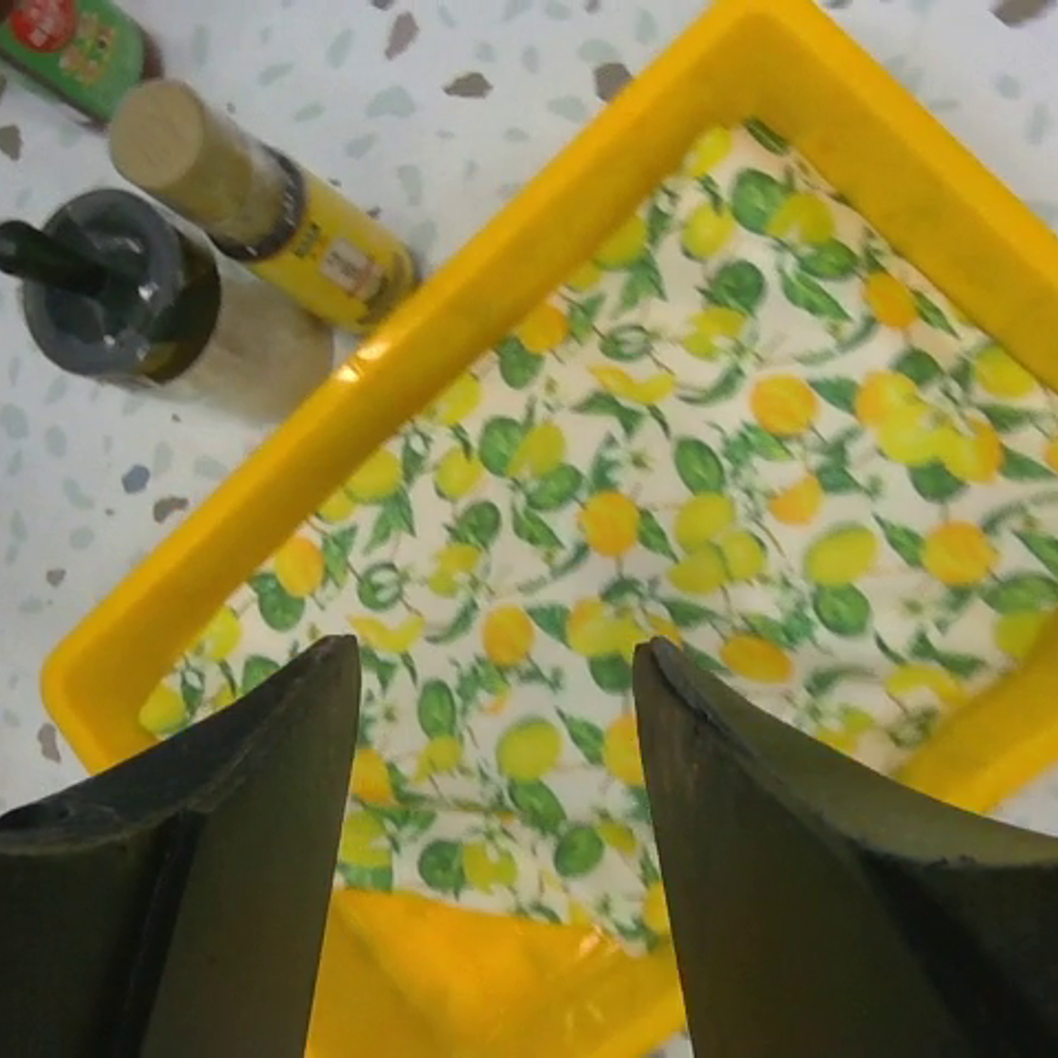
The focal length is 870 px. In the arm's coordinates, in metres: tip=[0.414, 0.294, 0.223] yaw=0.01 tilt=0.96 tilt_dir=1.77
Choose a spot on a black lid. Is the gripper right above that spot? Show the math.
Black lid: pixel (133, 331)
Where the gripper would land: (606, 620)
Offset right in the image: about -0.142 m
Offset up in the image: about 0.091 m
Image right, in the arm's axes = (cos(yaw), sin(yaw)) = (cos(0.01), sin(0.01)) = (1.000, 0.010)
Image up, in the arm's axes = (-sin(yaw), cos(yaw)) = (-0.010, 1.000)
Move = offset right * image right + offset up * image up = -0.142 * (1.000, 0.010) + 0.091 * (-0.010, 1.000) = (-0.143, 0.090) m
Target = tip + move = (0.414, 0.294) + (-0.143, 0.090) = (0.271, 0.384) m
Distance to move = sqrt((-0.143)^2 + 0.090^2) = 0.169 m
Lined up (within 0.02 m)? 0.169 >= 0.02, so no
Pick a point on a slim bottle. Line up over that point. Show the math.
Slim bottle: pixel (78, 54)
Where the gripper would land: (606, 620)
Offset right in the image: about -0.214 m
Offset up in the image: about 0.228 m
Image right, in the arm's axes = (cos(yaw), sin(yaw)) = (cos(0.01), sin(0.01)) = (1.000, 0.010)
Image up, in the arm's axes = (-sin(yaw), cos(yaw)) = (-0.010, 1.000)
Move = offset right * image right + offset up * image up = -0.214 * (1.000, 0.010) + 0.228 * (-0.010, 1.000) = (-0.216, 0.226) m
Target = tip + move = (0.414, 0.294) + (-0.216, 0.226) = (0.198, 0.520) m
Distance to move = sqrt((-0.216)^2 + 0.226^2) = 0.313 m
Lined up already (within 0.02 m)? 0.313 >= 0.02, so no
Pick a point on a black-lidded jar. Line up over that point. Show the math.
Black-lidded jar: pixel (181, 325)
Where the gripper would land: (606, 620)
Offset right in the image: about -0.130 m
Offset up in the image: about 0.095 m
Image right, in the arm's axes = (cos(yaw), sin(yaw)) = (cos(0.01), sin(0.01)) = (1.000, 0.010)
Image up, in the arm's axes = (-sin(yaw), cos(yaw)) = (-0.010, 1.000)
Move = offset right * image right + offset up * image up = -0.130 * (1.000, 0.010) + 0.095 * (-0.010, 1.000) = (-0.131, 0.094) m
Target = tip + move = (0.414, 0.294) + (-0.131, 0.094) = (0.283, 0.388) m
Distance to move = sqrt((-0.131)^2 + 0.094^2) = 0.161 m
Lined up already (within 0.02 m)? 0.161 >= 0.02, so no
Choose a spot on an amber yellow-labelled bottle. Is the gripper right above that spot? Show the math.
Amber yellow-labelled bottle: pixel (265, 210)
Where the gripper would land: (606, 620)
Offset right in the image: about -0.091 m
Offset up in the image: about 0.121 m
Image right, in the arm's axes = (cos(yaw), sin(yaw)) = (cos(0.01), sin(0.01)) = (1.000, 0.010)
Image up, in the arm's axes = (-sin(yaw), cos(yaw)) = (-0.010, 1.000)
Move = offset right * image right + offset up * image up = -0.091 * (1.000, 0.010) + 0.121 * (-0.010, 1.000) = (-0.092, 0.120) m
Target = tip + move = (0.414, 0.294) + (-0.092, 0.120) = (0.322, 0.414) m
Distance to move = sqrt((-0.092)^2 + 0.120^2) = 0.151 m
Lined up (within 0.02 m)? 0.151 >= 0.02, so no
